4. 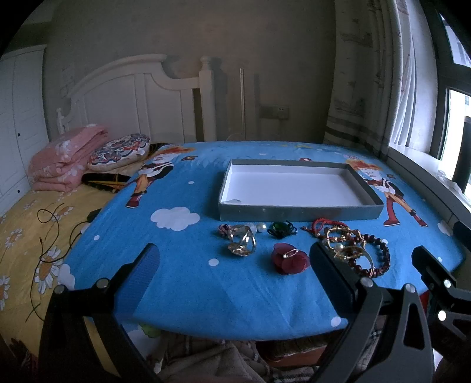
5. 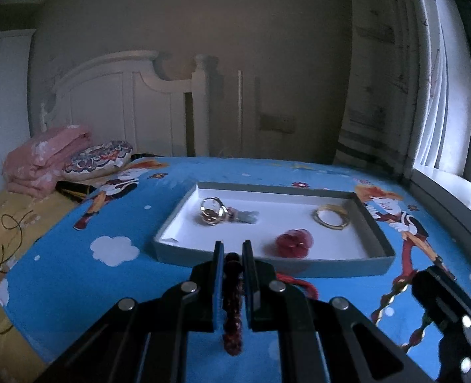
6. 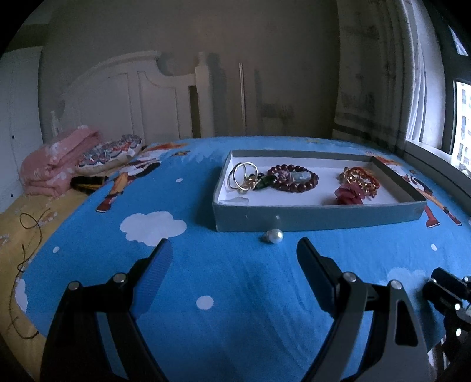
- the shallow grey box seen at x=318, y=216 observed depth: 6 in
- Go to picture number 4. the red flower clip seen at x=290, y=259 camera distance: 8 in
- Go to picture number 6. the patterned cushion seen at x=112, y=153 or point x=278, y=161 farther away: The patterned cushion seen at x=112, y=153
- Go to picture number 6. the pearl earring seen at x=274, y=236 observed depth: 6 in
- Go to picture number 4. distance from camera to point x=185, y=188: 15 in
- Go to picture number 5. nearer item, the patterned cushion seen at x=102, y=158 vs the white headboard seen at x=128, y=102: The patterned cushion
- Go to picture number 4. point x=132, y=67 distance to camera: 32 in
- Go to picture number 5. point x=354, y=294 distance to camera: 7 in
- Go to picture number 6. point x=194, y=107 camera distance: 36 in
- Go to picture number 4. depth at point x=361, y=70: 21 in
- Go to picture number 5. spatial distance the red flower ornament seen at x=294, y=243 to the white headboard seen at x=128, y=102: 46 in
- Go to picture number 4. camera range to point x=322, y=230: 10 in
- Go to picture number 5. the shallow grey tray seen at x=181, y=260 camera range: 9 in
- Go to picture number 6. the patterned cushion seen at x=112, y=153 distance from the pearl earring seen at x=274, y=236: 30 in
